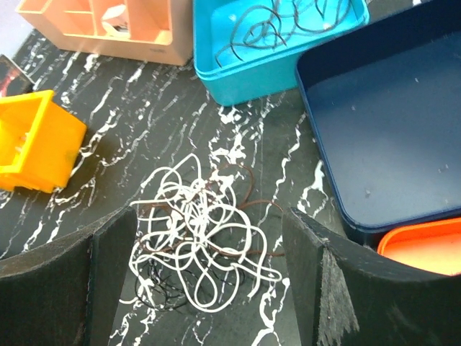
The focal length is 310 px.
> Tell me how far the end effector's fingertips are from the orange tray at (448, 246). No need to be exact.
21 centimetres
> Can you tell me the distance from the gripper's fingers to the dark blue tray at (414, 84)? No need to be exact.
27 centimetres
